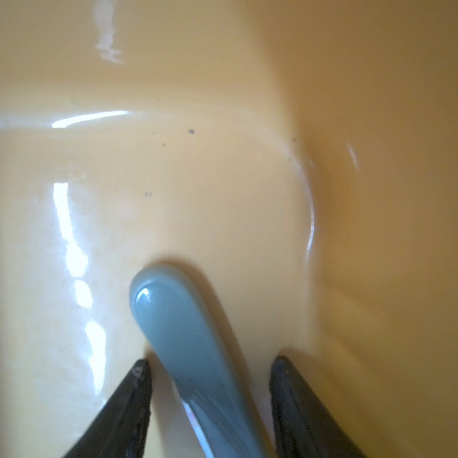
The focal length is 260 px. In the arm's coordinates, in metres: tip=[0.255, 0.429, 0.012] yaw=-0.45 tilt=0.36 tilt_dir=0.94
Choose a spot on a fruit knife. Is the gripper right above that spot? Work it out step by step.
Fruit knife: at (186, 345)
Going straight down, the gripper lands at: (206, 373)
Error right in the picture ≈ -0.007 m
Error up in the picture ≈ 0.012 m
Picture right, in the arm's axes = (cos(yaw), sin(yaw)) = (cos(-0.45), sin(-0.45)) = (0.900, -0.435)
Picture up, in the arm's axes = (-sin(yaw), cos(yaw)) = (0.435, 0.900)
Move = error right × picture right + error up × picture up = -0.007 × (0.900, -0.435) + 0.012 × (0.435, 0.900) = (-0.001, 0.014) m
Goal = tip + move = (0.255, 0.429) + (-0.001, 0.014) = (0.254, 0.443) m
Length of the move = √((-0.001)² + 0.014²) = 0.014 m
Lined up (within 0.02 m)? 0.014 < 0.02, so yes
